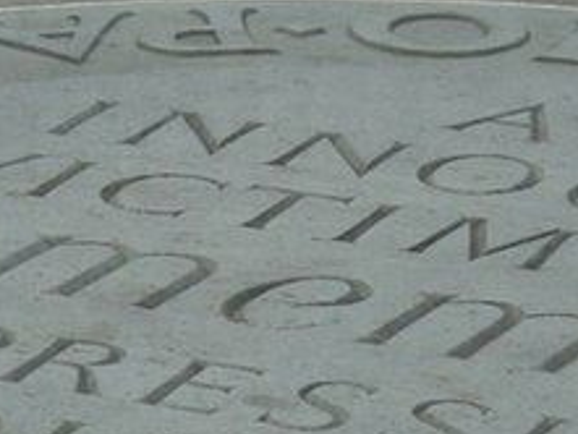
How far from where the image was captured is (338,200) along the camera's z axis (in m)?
4.87

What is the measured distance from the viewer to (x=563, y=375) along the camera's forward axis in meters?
4.30

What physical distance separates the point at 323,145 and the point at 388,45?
1.62ft

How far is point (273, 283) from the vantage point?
4583mm

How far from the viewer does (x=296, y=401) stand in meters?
4.23

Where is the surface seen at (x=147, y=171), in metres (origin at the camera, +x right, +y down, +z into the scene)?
(-0.20, -0.07, 4.99)

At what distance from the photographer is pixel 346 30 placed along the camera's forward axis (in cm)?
563

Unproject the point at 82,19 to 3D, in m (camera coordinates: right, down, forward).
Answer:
(-0.34, -0.32, 5.70)

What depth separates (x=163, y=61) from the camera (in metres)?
5.48

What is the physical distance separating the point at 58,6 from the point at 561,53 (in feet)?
2.85

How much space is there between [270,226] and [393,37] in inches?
35.0

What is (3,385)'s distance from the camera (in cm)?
427

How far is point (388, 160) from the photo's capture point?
5.02 meters

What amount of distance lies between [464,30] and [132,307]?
131 cm

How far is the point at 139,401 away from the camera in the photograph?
422 cm

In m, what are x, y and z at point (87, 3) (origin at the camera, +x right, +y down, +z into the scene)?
(-0.34, -0.36, 5.81)
